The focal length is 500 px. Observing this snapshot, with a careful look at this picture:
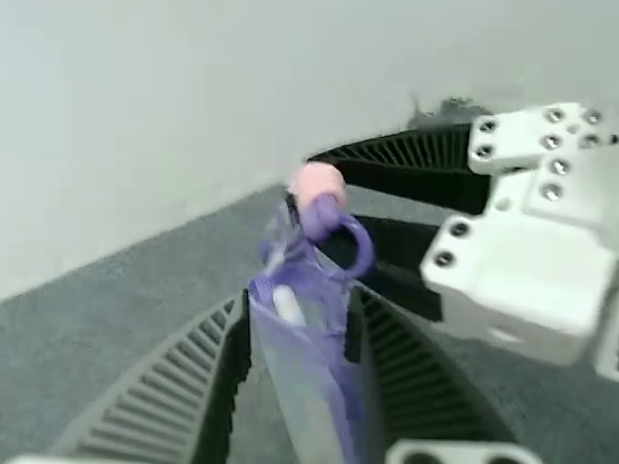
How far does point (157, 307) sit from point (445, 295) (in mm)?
409

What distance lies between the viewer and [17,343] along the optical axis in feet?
1.53

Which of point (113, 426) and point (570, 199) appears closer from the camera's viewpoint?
point (113, 426)

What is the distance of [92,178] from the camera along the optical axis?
51.3cm

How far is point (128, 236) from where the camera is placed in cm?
57.1

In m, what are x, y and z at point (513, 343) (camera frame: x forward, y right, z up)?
(0.141, 0.056, -0.031)

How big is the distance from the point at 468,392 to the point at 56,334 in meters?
0.47

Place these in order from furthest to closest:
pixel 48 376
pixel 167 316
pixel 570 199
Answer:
1. pixel 167 316
2. pixel 48 376
3. pixel 570 199

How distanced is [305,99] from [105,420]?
0.59 m

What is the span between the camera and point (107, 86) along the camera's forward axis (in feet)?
1.56

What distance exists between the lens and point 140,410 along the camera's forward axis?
0.09 m

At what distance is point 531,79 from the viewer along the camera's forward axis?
2.452ft

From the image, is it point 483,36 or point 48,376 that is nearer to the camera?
point 48,376

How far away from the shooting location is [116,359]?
1.471 feet

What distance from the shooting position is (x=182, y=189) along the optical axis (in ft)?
1.92

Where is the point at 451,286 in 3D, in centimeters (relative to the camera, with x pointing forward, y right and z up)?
(13.7, 3.8, -1.5)

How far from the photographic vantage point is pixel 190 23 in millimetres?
498

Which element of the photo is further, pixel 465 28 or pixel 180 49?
pixel 465 28

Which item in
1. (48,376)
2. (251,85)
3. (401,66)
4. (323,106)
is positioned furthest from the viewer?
(401,66)

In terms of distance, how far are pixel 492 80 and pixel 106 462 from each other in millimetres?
849

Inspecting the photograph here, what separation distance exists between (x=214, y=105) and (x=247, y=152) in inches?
3.20

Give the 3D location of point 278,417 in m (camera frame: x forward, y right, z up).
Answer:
(0.398, -0.024, -0.146)

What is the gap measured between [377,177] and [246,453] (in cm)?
27.8
